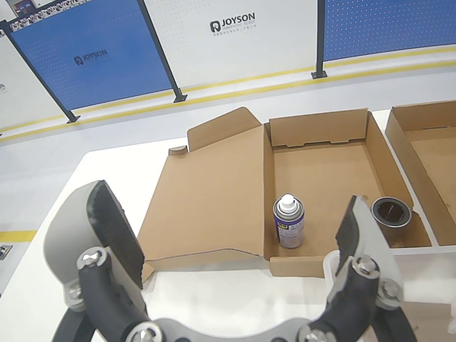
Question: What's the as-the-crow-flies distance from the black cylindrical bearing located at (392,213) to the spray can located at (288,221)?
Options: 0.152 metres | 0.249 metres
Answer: 0.152 metres

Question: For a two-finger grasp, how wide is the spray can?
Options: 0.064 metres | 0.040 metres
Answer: 0.040 metres

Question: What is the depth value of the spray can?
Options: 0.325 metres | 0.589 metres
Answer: 0.325 metres

